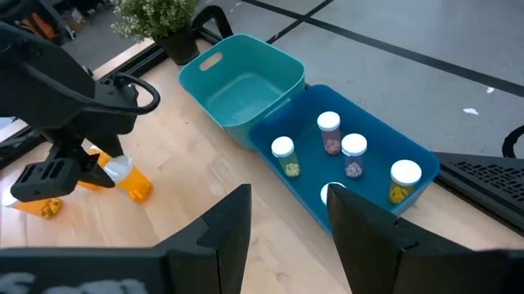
What gripper opening do I need for the white cap at x=354, y=141? Use cm.
2.5 centimeters
distance from camera to the teal bin? Use cm.
51.1 centimeters
